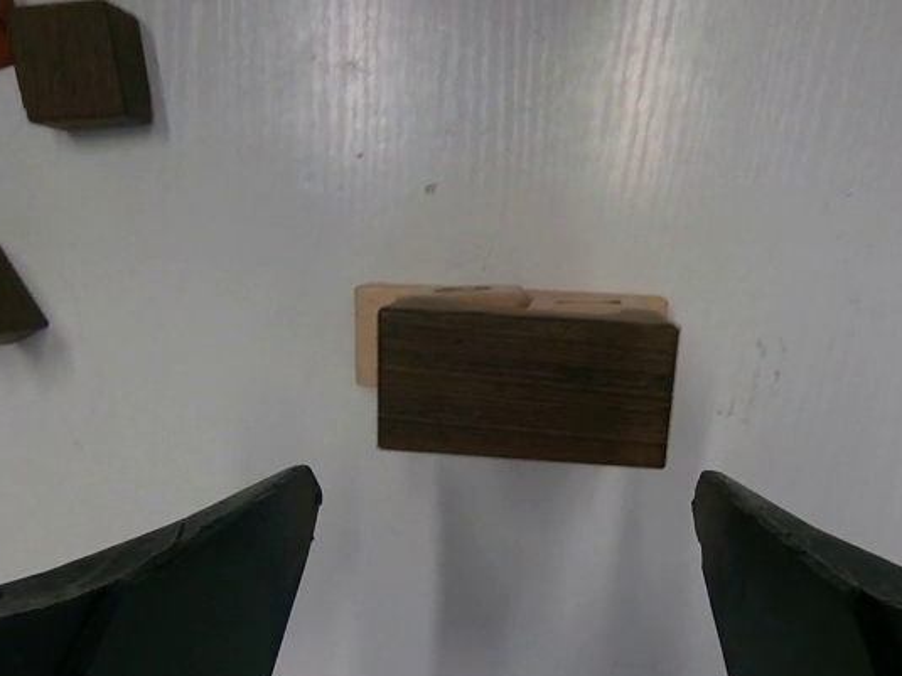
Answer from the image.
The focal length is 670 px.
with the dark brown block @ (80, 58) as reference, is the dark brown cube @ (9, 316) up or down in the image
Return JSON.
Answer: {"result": "down"}
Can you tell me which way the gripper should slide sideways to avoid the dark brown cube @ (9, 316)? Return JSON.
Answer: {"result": "right"}
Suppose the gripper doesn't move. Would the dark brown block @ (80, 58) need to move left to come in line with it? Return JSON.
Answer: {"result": false}
